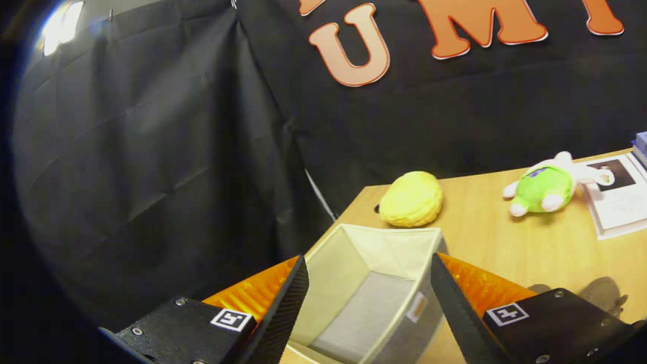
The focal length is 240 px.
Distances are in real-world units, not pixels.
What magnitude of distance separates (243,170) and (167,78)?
1.840 feet

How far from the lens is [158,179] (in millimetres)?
773

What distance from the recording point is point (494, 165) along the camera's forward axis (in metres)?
0.638

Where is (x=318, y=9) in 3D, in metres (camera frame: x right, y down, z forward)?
(-0.055, -0.709, 0.681)

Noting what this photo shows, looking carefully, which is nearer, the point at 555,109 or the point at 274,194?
the point at 555,109

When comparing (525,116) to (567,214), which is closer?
(567,214)

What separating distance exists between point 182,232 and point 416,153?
92.3 centimetres

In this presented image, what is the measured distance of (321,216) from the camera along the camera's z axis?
1.177 metres

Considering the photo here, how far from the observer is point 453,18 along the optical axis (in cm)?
45.2

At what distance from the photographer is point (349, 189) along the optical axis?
1.113 meters

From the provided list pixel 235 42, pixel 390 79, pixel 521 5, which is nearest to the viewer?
pixel 521 5

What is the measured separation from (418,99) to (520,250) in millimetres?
578

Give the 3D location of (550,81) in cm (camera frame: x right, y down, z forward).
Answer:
(59.3, -29.6, 38.2)

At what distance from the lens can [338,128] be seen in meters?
0.951

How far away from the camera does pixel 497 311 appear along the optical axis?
0.216 feet

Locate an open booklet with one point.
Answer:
[618, 196]

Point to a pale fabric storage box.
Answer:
[369, 297]

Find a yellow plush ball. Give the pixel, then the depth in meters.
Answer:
[411, 198], 0.525 meters

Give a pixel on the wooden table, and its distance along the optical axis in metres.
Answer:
(556, 252), 0.262 metres

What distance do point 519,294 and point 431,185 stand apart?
1.576ft

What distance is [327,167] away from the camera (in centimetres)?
111.3
